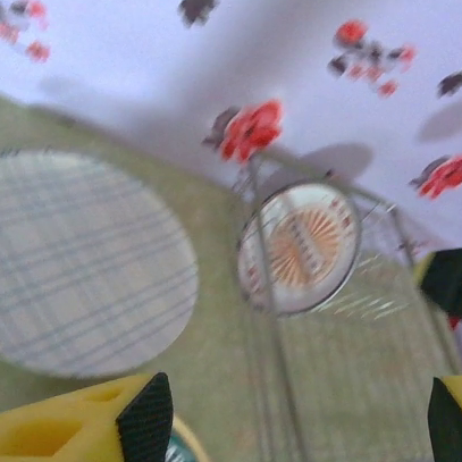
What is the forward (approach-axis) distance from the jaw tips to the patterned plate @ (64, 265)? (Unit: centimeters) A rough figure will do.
29 cm.
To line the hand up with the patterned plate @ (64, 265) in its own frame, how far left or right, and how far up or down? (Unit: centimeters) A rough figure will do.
Left 23 cm, then down 17 cm.
